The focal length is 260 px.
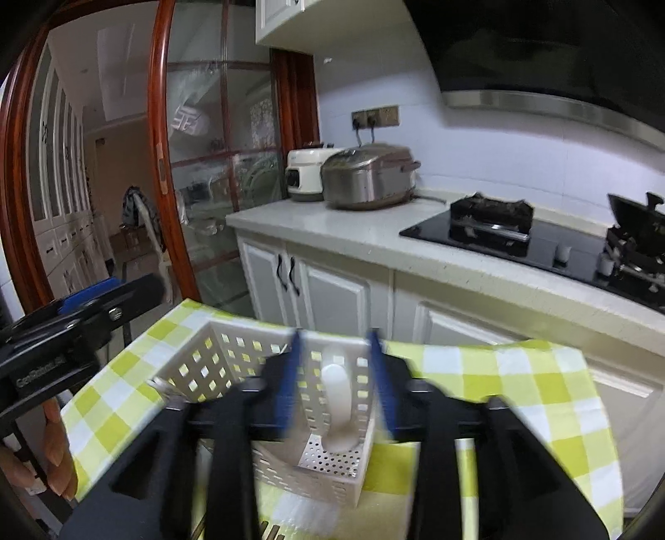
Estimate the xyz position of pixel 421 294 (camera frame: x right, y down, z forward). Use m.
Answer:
(0.171, 0.038, 0.487)

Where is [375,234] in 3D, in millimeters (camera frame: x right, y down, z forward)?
(91, -92, 567)

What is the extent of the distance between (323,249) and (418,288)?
27.4 cm

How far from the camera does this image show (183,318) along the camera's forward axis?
0.469 meters

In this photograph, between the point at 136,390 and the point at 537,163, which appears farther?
the point at 537,163

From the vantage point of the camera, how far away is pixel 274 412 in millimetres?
72

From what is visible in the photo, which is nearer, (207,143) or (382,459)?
(382,459)

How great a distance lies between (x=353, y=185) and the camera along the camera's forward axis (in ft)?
2.476

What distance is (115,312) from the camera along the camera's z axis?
90 mm

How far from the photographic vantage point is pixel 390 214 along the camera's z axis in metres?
0.728

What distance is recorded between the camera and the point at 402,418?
0.228 feet

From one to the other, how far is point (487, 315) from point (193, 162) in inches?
47.71

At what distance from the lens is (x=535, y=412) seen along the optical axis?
0.208 metres

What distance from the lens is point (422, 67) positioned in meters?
0.730

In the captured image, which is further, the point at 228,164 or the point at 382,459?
the point at 228,164

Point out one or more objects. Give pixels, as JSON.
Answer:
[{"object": "white spoon", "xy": [338, 407]}]

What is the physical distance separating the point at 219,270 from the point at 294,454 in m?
1.152

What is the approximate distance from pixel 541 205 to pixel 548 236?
0.288 meters
